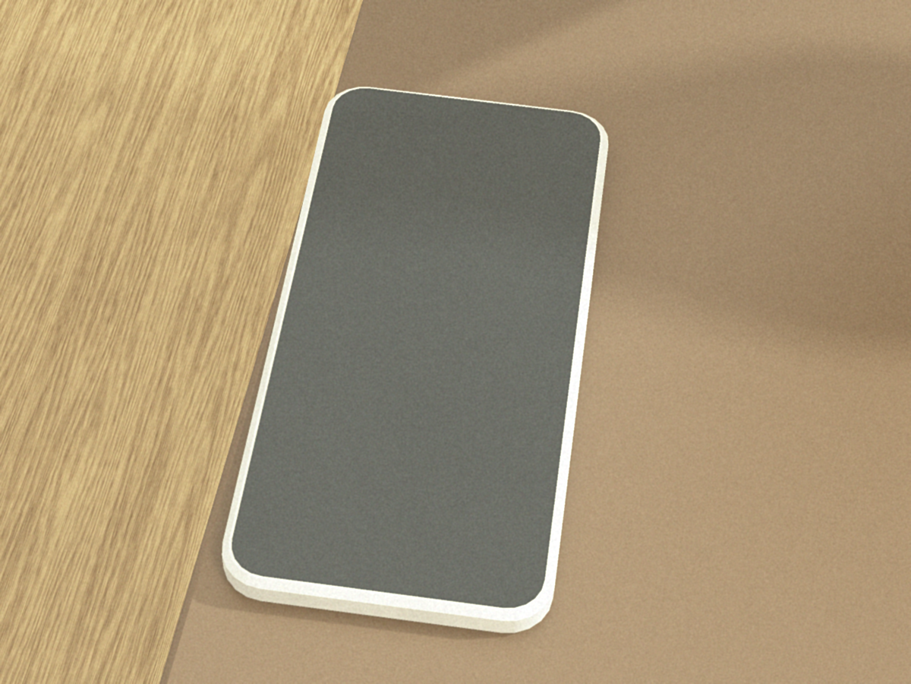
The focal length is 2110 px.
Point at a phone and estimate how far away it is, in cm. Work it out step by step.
Location: (424, 365)
Endpoints: (271, 338), (579, 377)
Size in pixels = √((579 − 271)² + (377 − 338)²) = 310 px
Actual size ≈ 6.9 cm
Distance = focal length × actual size ÷ size in pixels = 2110 × 6.9 ÷ 310 = 47.0 cm
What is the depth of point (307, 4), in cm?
185.7
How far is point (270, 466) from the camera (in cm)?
45.0
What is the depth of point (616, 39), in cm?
54.3
